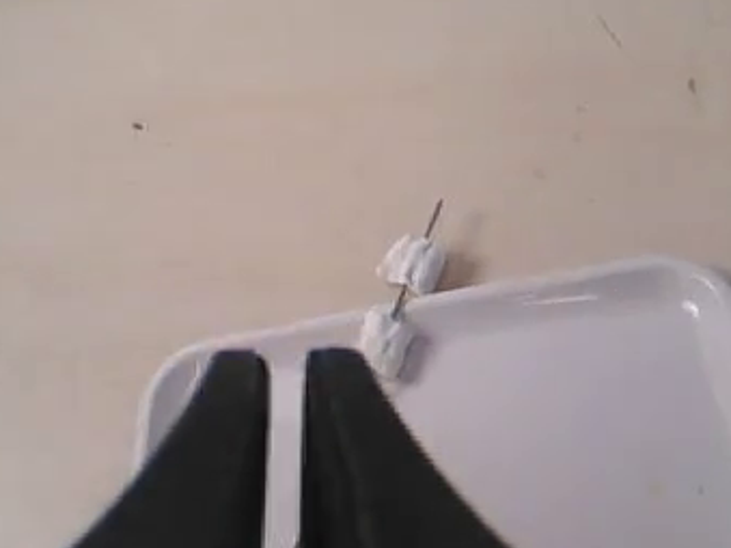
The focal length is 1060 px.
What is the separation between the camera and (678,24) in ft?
1.733

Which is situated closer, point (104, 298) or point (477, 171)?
point (477, 171)

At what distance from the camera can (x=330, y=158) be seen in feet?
1.827

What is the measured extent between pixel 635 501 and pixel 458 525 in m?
0.335

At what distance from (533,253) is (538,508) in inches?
4.56

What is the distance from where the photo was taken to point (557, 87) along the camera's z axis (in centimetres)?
53.2

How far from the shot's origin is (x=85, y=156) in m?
0.625

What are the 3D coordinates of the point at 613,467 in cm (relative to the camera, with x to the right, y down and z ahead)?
(9.1, 7.0, 41.5)

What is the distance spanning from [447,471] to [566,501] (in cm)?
33.4

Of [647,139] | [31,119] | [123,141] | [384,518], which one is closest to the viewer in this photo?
[384,518]

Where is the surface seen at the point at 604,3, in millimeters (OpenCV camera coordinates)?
(125, -142, 554)

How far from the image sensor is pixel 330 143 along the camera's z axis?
1.847 feet

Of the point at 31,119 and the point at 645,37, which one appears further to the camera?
the point at 31,119

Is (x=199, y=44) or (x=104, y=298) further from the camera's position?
(x=199, y=44)

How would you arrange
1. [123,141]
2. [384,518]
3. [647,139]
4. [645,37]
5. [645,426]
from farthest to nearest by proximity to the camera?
1. [123,141]
2. [645,37]
3. [647,139]
4. [645,426]
5. [384,518]

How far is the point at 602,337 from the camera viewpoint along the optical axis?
17.56 inches

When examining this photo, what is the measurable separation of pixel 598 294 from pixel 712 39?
153 mm

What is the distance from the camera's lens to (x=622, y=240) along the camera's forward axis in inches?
18.48

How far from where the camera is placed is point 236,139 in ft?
1.931

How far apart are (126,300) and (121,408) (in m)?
0.063

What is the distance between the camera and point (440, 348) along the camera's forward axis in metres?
0.467

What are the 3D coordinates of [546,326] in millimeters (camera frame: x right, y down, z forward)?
(75, 21, 457)

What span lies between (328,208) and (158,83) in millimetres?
175
